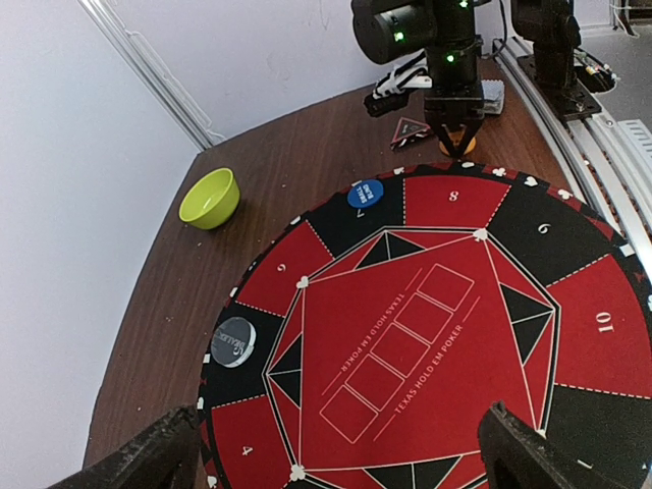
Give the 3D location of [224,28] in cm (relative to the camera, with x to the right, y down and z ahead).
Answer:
(-23.3, -47.5, 58.6)

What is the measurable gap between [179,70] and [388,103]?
0.58 m

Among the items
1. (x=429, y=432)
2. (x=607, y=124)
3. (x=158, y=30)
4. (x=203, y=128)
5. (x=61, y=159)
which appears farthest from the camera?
(x=203, y=128)

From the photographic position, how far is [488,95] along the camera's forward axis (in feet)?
1.35

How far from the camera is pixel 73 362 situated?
0.43 meters

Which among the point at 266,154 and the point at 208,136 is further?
the point at 208,136

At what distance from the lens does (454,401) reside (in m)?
0.25

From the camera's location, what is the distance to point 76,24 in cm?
47.7

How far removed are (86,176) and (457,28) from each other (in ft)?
2.08

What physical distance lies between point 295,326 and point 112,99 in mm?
634

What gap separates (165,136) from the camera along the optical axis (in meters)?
0.71

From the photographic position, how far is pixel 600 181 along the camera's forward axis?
0.30 meters

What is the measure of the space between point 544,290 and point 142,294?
0.60 metres

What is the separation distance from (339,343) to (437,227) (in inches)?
6.30

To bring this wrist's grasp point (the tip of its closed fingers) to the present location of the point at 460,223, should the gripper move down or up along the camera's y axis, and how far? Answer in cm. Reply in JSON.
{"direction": "up", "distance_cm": 8.6}

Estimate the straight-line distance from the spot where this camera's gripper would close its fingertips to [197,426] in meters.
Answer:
0.04

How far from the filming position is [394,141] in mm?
470

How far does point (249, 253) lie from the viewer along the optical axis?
0.47m

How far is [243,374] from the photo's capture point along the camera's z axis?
0.35 metres

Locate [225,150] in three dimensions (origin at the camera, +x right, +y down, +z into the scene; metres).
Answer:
(-0.247, -0.235, 0.720)

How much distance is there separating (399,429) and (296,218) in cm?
30.5

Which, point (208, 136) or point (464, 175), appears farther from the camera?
point (208, 136)

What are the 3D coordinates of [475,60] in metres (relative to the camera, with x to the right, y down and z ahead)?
(0.147, -0.205, 0.302)

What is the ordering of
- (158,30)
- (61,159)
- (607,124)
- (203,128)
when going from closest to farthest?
(607,124), (61,159), (158,30), (203,128)

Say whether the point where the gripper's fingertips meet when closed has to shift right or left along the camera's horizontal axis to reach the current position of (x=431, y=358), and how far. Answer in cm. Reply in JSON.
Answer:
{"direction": "right", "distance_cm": 8.2}

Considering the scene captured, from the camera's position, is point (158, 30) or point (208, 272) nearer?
point (208, 272)

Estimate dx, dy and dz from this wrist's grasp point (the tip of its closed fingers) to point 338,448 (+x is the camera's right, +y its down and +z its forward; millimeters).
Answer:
(2, 116, 173)
